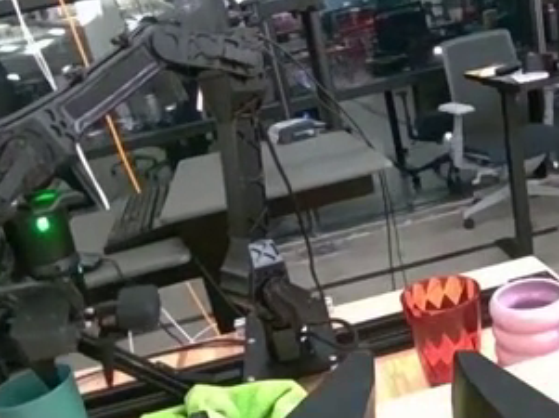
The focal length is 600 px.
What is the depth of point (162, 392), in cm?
78.3
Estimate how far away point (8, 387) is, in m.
0.650
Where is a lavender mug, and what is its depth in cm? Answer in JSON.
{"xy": [539, 318], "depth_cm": 60.4}
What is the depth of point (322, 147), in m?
1.486
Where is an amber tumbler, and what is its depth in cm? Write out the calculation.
Pixel: (439, 300)
Edge pixels: (413, 337), (479, 319)
Size in the image = sqrt((479 - 413)^2 + (337 - 319)^2) = 68 px
Actual size ≈ 7.7 cm
Distance = focal length * actual size / size in the image = 600 * 7.7 / 68 = 67.9 cm
